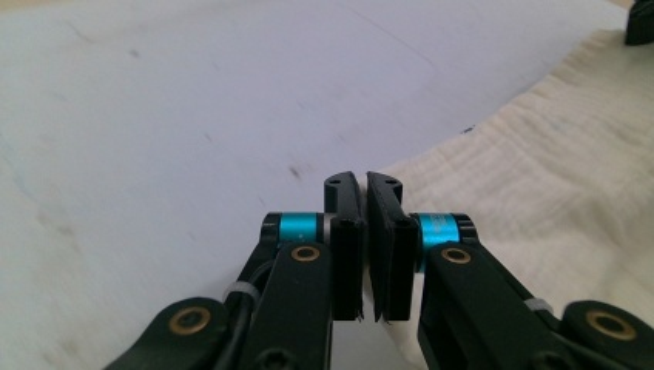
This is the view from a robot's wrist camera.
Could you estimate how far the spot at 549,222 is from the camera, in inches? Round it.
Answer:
7 inches from the camera.
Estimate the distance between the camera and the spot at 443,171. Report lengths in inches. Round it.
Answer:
It's about 8 inches away.
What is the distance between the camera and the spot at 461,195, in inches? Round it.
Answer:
Estimated at 8 inches.
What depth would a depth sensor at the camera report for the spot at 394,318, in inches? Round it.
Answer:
Close to 3 inches.
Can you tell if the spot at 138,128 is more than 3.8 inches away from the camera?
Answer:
yes
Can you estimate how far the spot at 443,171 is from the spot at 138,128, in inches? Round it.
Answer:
I get 7 inches.
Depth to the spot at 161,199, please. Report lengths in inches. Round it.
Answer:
The spot at 161,199 sits about 7 inches away.
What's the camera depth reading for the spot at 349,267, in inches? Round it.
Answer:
3 inches, roughly.
